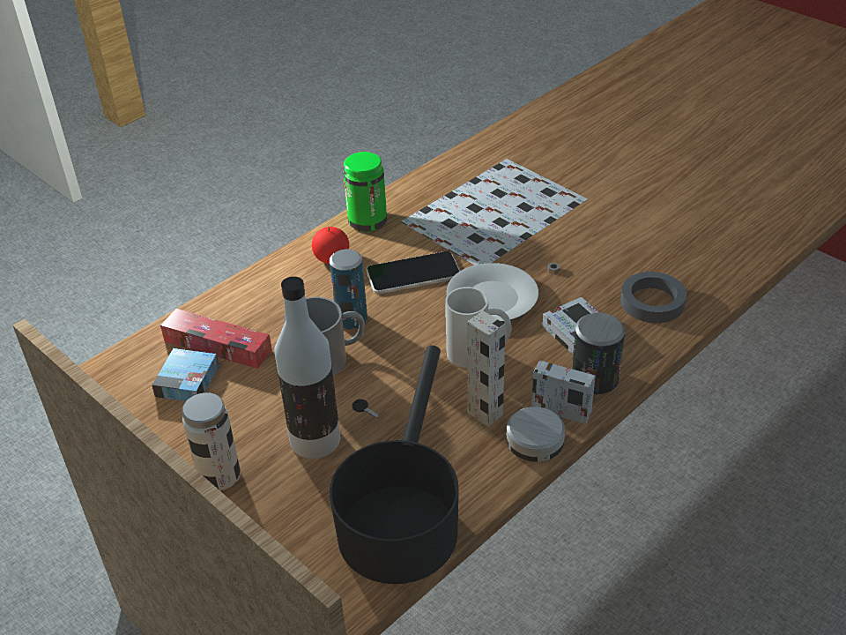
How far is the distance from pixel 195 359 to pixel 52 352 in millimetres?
224

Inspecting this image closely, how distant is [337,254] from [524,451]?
1.475 ft

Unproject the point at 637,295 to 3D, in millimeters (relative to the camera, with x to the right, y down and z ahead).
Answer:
(367, -37, 1822)

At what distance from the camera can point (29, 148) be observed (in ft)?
10.639

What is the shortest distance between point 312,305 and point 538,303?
38.9cm

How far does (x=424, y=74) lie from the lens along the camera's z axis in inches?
147.07

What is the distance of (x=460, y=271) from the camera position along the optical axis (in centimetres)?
186.2

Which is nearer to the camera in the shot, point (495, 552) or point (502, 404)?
point (502, 404)

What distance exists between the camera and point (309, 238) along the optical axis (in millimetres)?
1978

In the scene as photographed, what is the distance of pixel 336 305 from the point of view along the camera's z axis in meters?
1.680

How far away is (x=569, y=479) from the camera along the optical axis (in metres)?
2.331

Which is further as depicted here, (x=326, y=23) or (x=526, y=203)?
(x=326, y=23)

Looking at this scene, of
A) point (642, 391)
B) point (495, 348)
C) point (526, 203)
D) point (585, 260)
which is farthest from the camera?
point (526, 203)

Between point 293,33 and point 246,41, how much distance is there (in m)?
0.180

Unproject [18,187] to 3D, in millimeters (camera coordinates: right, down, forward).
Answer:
(-1245, -400, 3280)

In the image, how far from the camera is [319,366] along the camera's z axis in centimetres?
145.9

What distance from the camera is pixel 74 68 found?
12.659 feet
